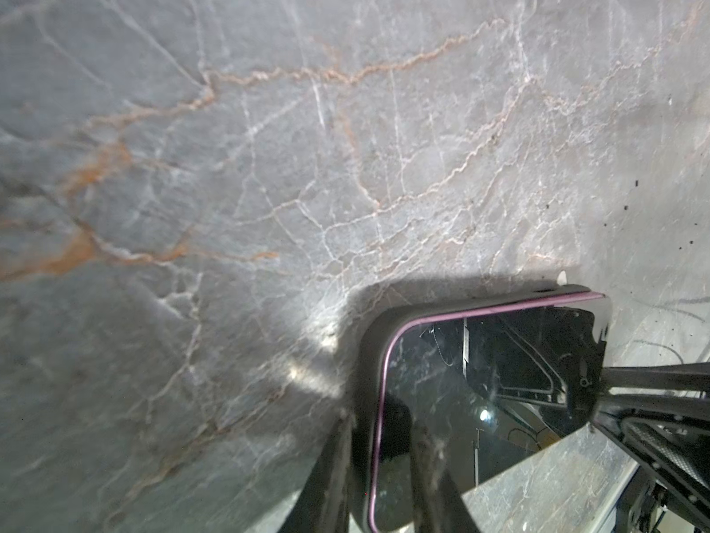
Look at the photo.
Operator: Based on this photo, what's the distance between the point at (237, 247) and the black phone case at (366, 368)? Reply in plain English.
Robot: I get 5.0 cm.
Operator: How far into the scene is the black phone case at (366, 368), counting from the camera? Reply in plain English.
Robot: It's 9.3 cm away.
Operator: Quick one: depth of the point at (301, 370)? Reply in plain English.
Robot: 8.8 cm or so.
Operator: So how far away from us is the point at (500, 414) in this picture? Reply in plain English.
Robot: The depth is 11.8 cm.
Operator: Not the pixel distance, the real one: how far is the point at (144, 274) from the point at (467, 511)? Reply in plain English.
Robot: Roughly 8.1 cm.
